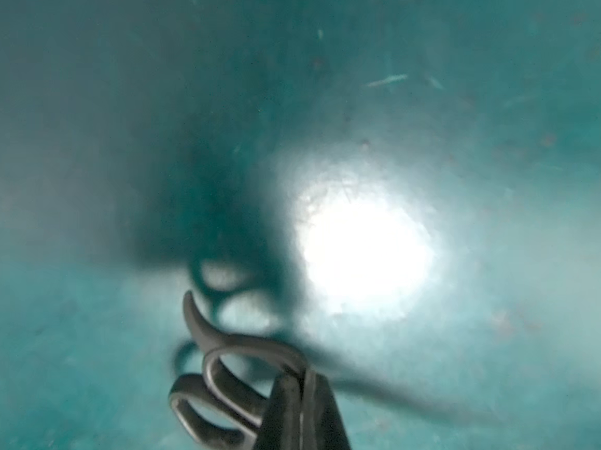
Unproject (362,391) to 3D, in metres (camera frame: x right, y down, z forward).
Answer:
(0.023, 0.058, 0.136)

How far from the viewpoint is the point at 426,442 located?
0.525 feet

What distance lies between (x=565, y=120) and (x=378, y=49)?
0.055 metres

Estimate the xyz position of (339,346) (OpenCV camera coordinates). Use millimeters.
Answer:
(14, 39, 122)

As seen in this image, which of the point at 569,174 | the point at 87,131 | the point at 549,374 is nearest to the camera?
the point at 87,131

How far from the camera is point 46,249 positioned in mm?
90

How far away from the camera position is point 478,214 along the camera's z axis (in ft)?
0.332

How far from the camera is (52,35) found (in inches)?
2.63

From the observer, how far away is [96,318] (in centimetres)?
10.4

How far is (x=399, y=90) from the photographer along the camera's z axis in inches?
3.16

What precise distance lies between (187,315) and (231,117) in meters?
0.057

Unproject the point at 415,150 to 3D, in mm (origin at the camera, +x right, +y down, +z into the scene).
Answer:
(30, -18, 89)

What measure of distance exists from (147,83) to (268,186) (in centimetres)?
3.5

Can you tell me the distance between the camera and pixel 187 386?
11.9 cm

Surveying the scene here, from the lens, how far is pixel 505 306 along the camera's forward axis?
0.401ft

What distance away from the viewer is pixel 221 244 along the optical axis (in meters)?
0.096

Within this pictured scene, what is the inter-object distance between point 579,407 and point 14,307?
222 mm

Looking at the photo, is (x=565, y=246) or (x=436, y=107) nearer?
(x=436, y=107)

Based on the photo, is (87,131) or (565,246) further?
(565,246)

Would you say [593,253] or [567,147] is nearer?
[567,147]

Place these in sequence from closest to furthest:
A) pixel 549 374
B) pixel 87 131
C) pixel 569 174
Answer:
pixel 87 131, pixel 569 174, pixel 549 374

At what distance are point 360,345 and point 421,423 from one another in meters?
0.057

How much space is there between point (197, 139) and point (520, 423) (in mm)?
179
